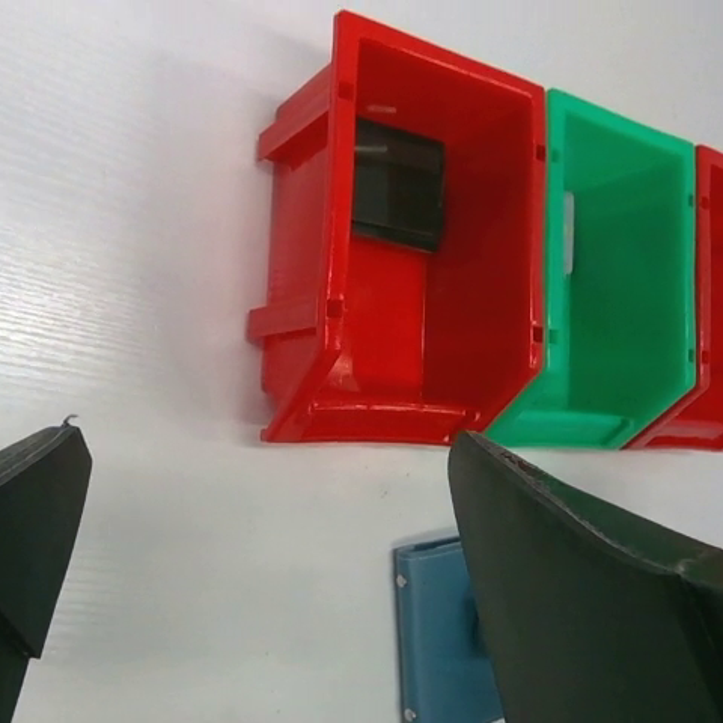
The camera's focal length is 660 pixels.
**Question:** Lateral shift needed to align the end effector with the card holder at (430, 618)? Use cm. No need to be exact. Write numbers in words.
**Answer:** Right by eight centimetres.

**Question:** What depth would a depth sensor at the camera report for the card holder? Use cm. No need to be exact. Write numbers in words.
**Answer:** Thirty-five centimetres.

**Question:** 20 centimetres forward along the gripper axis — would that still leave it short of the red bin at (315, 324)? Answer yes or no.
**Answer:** No.

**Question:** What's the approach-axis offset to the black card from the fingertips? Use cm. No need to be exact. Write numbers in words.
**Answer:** Twenty-one centimetres.

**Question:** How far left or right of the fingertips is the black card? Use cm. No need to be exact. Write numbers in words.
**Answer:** Right by six centimetres.

